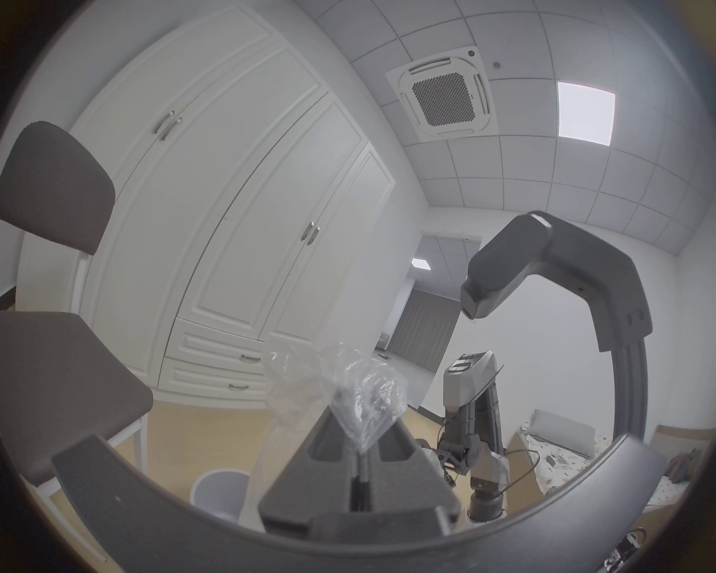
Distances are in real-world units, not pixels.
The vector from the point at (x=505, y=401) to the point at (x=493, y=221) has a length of 227.1 centimetres.
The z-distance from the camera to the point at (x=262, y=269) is 82.7 centimetres.
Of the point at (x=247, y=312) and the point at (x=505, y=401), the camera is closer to the point at (x=247, y=312).
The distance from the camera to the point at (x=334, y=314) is 197.8 centimetres.
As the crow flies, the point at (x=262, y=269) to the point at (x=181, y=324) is 42.3 centimetres.
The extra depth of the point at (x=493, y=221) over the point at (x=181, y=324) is 167.7 centimetres.
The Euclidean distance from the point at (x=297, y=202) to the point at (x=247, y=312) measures 56.7 centimetres.
